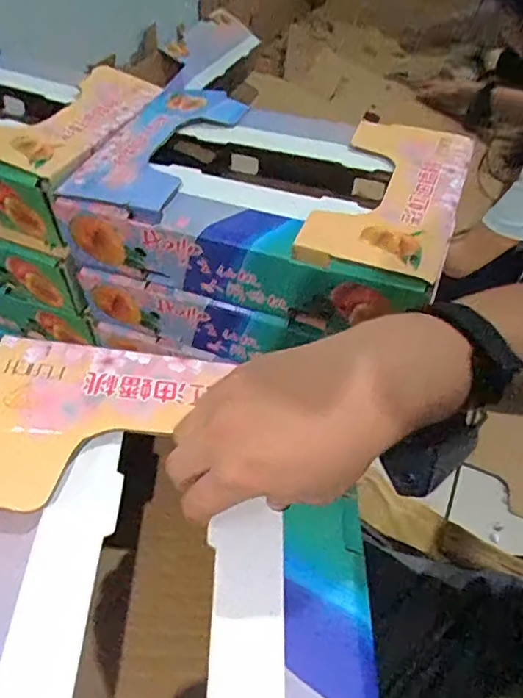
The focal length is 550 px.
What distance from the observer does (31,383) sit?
0.351 meters

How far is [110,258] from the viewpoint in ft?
2.009

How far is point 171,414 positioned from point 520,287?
23.8 cm

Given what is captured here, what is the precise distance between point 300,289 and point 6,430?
30.0 centimetres

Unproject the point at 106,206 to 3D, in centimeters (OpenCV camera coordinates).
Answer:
(-15.6, -14.4, 55.1)

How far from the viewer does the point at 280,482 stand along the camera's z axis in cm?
26.9

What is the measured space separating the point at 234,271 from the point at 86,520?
11.85 inches

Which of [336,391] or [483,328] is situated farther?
[483,328]

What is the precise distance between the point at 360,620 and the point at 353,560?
0.032 m

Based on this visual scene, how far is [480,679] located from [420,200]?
412 mm

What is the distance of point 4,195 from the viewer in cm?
61.7

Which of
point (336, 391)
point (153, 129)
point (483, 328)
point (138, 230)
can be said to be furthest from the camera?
point (153, 129)

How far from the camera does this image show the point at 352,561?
1.076 ft

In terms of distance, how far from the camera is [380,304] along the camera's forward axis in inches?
19.58

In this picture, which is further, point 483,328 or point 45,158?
point 45,158

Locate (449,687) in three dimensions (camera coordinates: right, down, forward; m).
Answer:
(0.126, 0.227, 0.366)

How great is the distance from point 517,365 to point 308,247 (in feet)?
0.835

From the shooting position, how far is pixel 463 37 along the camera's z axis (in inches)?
44.54

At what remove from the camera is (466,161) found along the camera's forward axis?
58.9 centimetres

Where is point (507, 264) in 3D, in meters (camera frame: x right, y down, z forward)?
(0.467, -0.160, 1.036)

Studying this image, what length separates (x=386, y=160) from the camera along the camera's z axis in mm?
587

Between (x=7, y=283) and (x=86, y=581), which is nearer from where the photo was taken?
(x=86, y=581)

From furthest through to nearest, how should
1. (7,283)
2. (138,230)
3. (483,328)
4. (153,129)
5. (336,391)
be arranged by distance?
1. (7,283)
2. (153,129)
3. (138,230)
4. (483,328)
5. (336,391)
